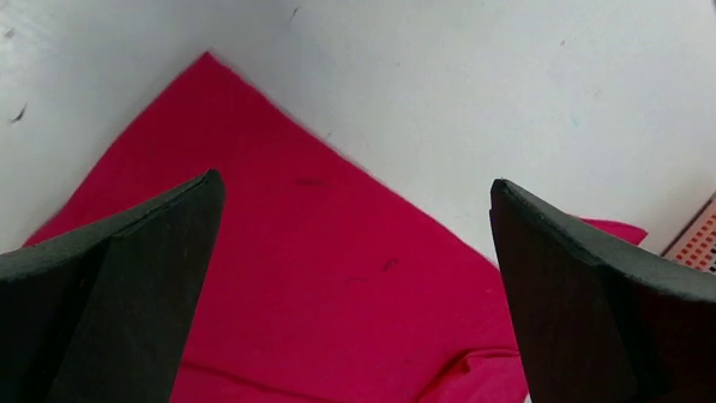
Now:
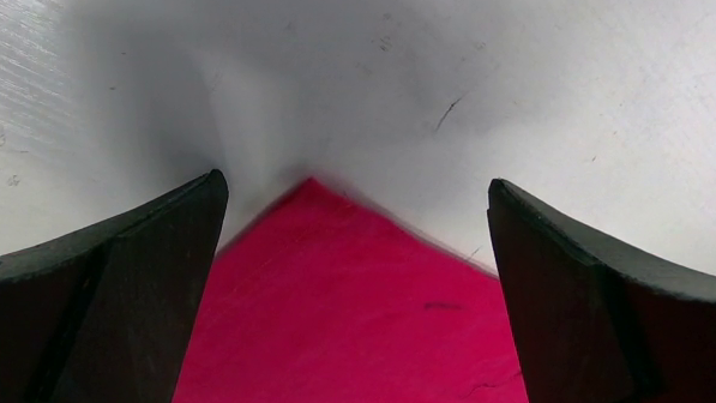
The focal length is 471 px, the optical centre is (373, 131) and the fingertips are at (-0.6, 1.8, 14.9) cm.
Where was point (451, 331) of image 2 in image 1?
[323, 212]
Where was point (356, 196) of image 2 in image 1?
[239, 71]
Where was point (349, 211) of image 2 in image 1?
[235, 83]
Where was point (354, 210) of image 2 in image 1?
[240, 84]
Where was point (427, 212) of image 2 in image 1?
[288, 93]
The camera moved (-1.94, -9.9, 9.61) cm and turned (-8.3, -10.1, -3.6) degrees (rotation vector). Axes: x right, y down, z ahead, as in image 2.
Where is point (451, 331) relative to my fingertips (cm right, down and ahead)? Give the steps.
Match in image 1: (323, 212)
Lens distortion: small
With the camera's turn undone = (323, 212) rotated by (8.3, 10.1, 3.6) degrees = (404, 142)
Parallax in y = 142 - 331 = -189 px
Pixels from centre = 142 - 131 = 11 px
Depth = (focal length × move down - pixels from centre × move ahead) / parallax = (471 × (-9.9) - 11 × 9.61) / (-189) = (-4662.9 - 105.71) / (-189) = -4768.61 / (-189) = 25.2 cm
Right of the camera = (x - centre x) × depth / focal length = (451 - 373) × 25.2 / 471 = 4.2 cm
Down from the camera = (y - centre y) × depth / focal length = (331 - 131) × 25.2 / 471 = 10.7 cm
Offset = (right, down, depth) - fingertips = (4.2, 10.7, 25.2) - (-0.6, 1.8, 14.9) = (4.8, 8.9, 10.3) cm
Would the fingertips close on that exact spot? no
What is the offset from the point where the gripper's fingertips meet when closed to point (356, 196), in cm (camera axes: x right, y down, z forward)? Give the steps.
Match in image 1: (239, 71)
Lens distortion: small
With the camera's turn undone = (239, 71) rotated by (8.3, 10.1, 3.6) degrees = (329, -3)
Parallax in y = -3 - 196 = -199 px
Pixels from centre = -3 - 131 = -134 px
Depth = (focal length × move down - pixels from centre × move ahead) / parallax = (471 × (-9.9) - (-134) × 9.61) / (-199) = (-4662.9 - (-1287.74)) / (-199) = -3375.16 / (-199) = 17.0 cm
Right of the camera = (x - centre x) × depth / focal length = (356 - 373) × 17.0 / 471 = -0.6 cm
Down from the camera = (y - centre y) × depth / focal length = (196 - 131) × 17.0 / 471 = 2.3 cm
Offset = (right, down, depth) - fingertips = (-0.6, 2.3, 17.0) - (-0.6, 1.8, 14.9) = (0.0, 0.5, 2.1) cm
Would the fingertips close on that exact spot? no
